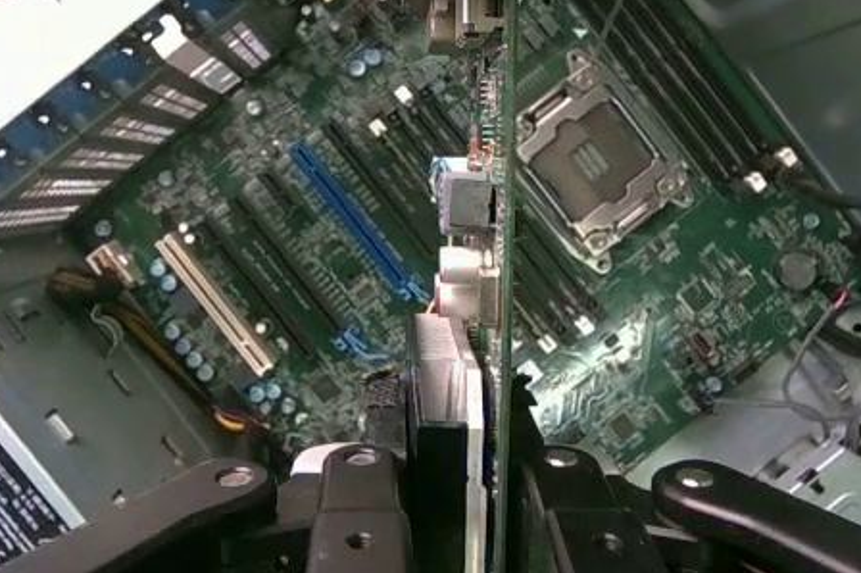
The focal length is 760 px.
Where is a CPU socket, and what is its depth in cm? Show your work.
Position in the image: (604, 166)
Endpoints: (538, 98), (643, 221)
Size in pixels = √((643 - 538)² + (221 - 98)²) = 162 px
Physical size ≈ 8.4 cm
Depth = focal length · physical size / size in pixels = 760 · 8.4 / 162 = 39.4 cm
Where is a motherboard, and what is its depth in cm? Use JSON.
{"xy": [275, 241], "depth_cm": 38.6}
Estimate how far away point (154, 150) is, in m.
0.39
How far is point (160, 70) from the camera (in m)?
0.29
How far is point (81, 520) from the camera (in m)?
0.25
